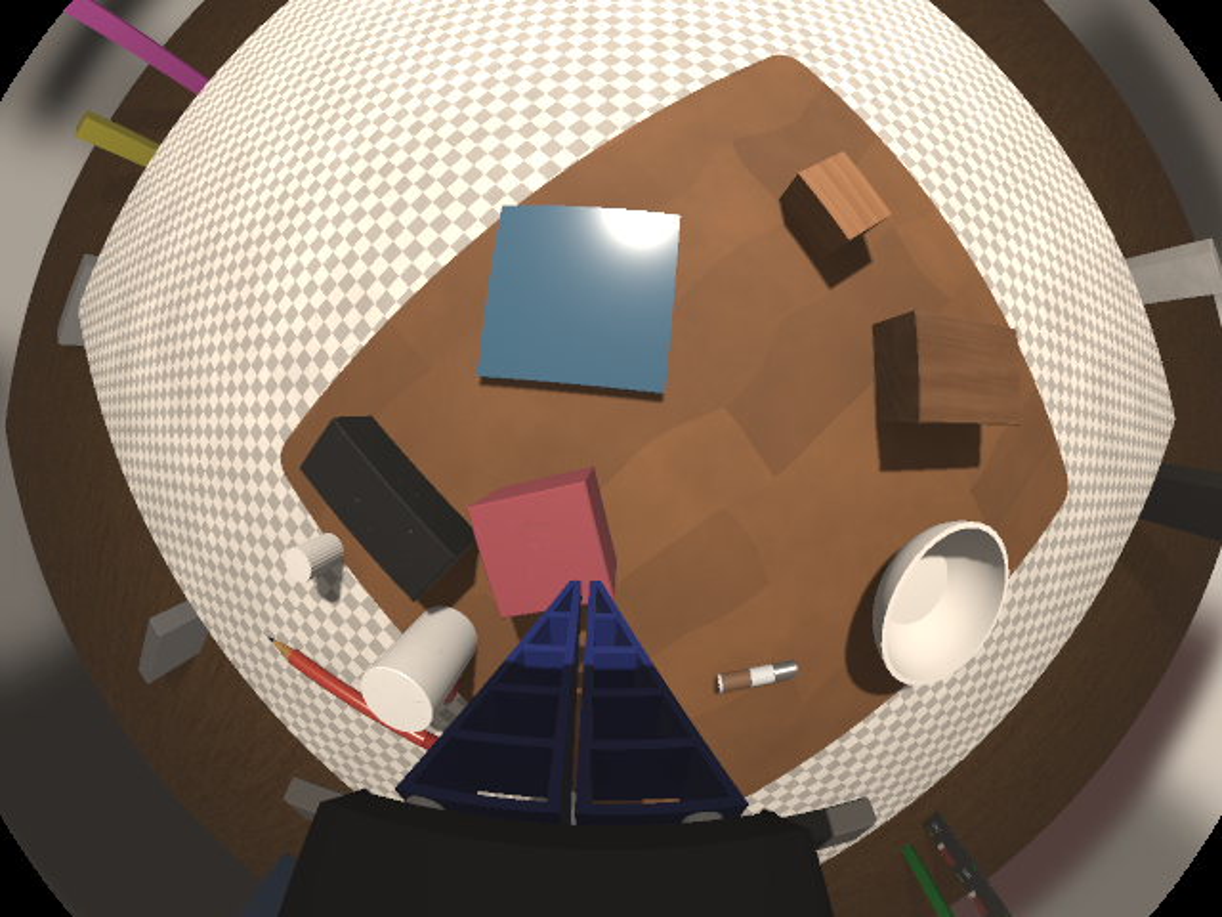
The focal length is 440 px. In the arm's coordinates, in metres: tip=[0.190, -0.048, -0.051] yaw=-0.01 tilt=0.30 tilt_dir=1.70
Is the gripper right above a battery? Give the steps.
Battery: pixel (757, 675)
Spot straight below the gripper: (596, 542)
Offset right in the image ≈ 0.083 m
Offset up in the image ≈ -0.086 m
Image right, in the arm's axes = (cos(yaw), sin(yaw)) = (cos(-0.01), sin(-0.01)) = (1.000, -0.010)
Image up, in the arm's axes = (-sin(yaw), cos(yaw)) = (0.010, 1.000)
Move = offset right × image right + offset up × image up = 0.083 × (1.000, -0.010) + (-0.086) × (0.010, 1.000) = (0.082, -0.087) m
New position = tip + move = (0.190, -0.048) + (0.082, -0.087) = (0.272, -0.135) m
Distance to move = √(0.082² + (-0.087)²) = 0.120 m
Lined up (within 0.02 m)? 0.120 ≥ 0.02, so no
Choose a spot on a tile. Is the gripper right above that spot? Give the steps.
Tile: pixel (581, 297)
Spot straight below the gripper: (596, 542)
Offset right in the image ≈ -0.011 m
Offset up in the image ≈ 0.101 m
Image right, in the arm's axes = (cos(yaw), sin(yaw)) = (cos(-0.01), sin(-0.01)) = (1.000, -0.010)
Image up, in the arm's axes = (-sin(yaw), cos(yaw)) = (0.010, 1.000)
Move = offset right × image right + offset up × image up = -0.011 × (1.000, -0.010) + 0.101 × (0.010, 1.000) = (-0.010, 0.101) m
New position = tip + move = (0.190, -0.048) + (-0.010, 0.101) = (0.180, 0.053) m
Distance to move = √((-0.010)² + 0.101²) = 0.101 m
Lined up (within 0.02 m)? 0.101 ≥ 0.02, so no
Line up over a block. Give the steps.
Block: pixel (543, 541)
Spot straight below the gripper: (596, 542)
Offset right in the image ≈ -0.020 m
Offset up in the image ≈ 0.000 m
Image right, in the arm's axes = (cos(yaw), sin(yaw)) = (cos(-0.01), sin(-0.01)) = (1.000, -0.010)
Image up, in the arm's axes = (-sin(yaw), cos(yaw)) = (0.010, 1.000)
Move = offset right × image right + offset up × image up = -0.020 × (1.000, -0.010) + 0.000 × (0.010, 1.000) = (-0.020, 0.000) m
New position = tip + move = (0.190, -0.048) + (-0.020, 0.000) = (0.170, -0.048) m
Distance to move = √((-0.020)² + 0.000²) = 0.02000 m
Lined up to begin with (within 0.02 m)? 0.02000 ≥ 0.02, so no
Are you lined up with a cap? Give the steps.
Cap: pixel (314, 556)
Spot straight below the gripper: (596, 542)
Offset right in the image ≈ -0.149 m
Offset up in the image ≈ -0.024 m
Image right, in the arm's axes = (cos(yaw), sin(yaw)) = (cos(-0.01), sin(-0.01)) = (1.000, -0.010)
Image up, in the arm's axes = (-sin(yaw), cos(yaw)) = (0.010, 1.000)
Move = offset right × image right + offset up × image up = -0.149 × (1.000, -0.010) + (-0.024) × (0.010, 1.000) = (-0.149, -0.023) m
New position = tip + move = (0.190, -0.048) + (-0.149, -0.023) = (0.041, -0.071) m
Distance to move = √((-0.149)² + (-0.023)²) = 0.151 m
Lined up (within 0.02 m)? 0.151 ≥ 0.02, so no
